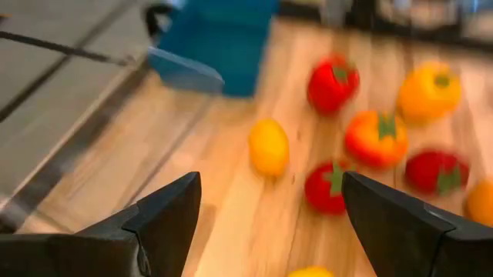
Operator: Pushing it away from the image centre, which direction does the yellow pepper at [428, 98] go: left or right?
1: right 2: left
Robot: 1: right
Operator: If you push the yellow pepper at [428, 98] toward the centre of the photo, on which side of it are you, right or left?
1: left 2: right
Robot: 2: right
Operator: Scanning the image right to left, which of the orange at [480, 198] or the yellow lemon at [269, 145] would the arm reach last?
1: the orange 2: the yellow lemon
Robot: 2: the yellow lemon
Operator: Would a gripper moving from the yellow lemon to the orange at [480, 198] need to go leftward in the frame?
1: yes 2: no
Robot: 2: no
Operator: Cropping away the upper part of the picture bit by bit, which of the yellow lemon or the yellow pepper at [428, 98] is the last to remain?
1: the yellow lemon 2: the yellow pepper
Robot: 1: the yellow lemon
